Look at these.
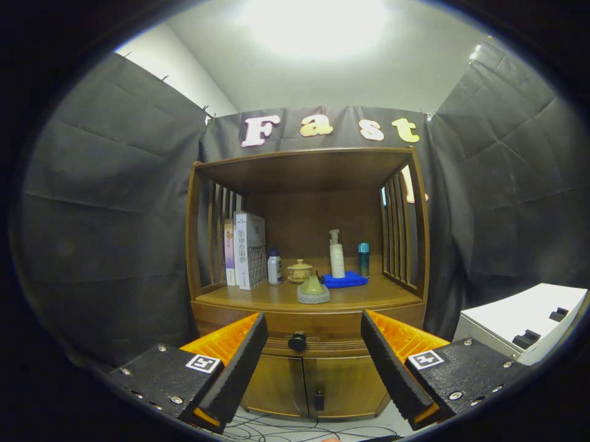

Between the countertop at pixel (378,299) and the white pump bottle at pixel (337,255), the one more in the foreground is the countertop.
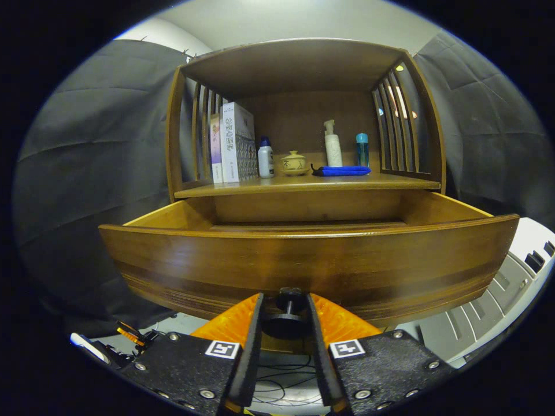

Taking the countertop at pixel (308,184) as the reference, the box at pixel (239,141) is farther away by 16.1 cm.
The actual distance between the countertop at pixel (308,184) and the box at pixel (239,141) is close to 27.3 cm.
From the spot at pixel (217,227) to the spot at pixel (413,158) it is 52.4 cm.
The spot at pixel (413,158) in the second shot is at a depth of 34.5 cm.
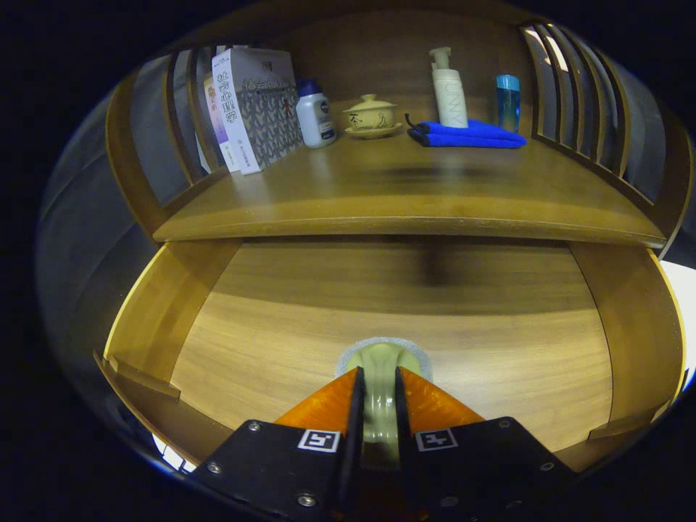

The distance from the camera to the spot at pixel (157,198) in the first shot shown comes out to 93.5 cm.
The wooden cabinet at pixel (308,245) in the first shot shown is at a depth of 73.9 cm.
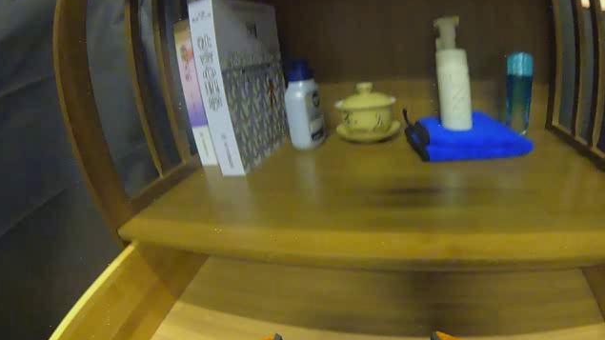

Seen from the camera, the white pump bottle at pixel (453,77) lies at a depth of 35.9 cm.
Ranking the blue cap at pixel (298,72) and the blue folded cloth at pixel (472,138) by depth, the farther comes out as the blue cap.
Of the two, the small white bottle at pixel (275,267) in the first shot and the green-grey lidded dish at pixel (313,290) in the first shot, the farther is the small white bottle.
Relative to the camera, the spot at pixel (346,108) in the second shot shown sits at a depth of 55.5 cm.
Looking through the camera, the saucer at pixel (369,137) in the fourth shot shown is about 40.1 cm away.
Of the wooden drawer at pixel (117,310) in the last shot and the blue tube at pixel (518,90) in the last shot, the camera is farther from the blue tube.
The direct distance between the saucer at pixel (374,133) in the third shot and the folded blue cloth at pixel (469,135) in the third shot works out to 13.4 cm.
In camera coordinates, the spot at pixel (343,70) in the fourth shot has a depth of 48.5 cm.
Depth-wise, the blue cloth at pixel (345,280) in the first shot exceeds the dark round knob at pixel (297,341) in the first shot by 21.2 cm.
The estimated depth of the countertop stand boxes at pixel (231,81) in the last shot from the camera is 34.2 cm.
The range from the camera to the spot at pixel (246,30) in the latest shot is 35.9 cm.
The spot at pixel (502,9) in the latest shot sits 34.9 cm from the camera.
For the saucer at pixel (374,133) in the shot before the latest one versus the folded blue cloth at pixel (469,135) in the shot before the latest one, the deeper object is the saucer.
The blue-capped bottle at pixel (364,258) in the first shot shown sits 61.0 cm from the camera.
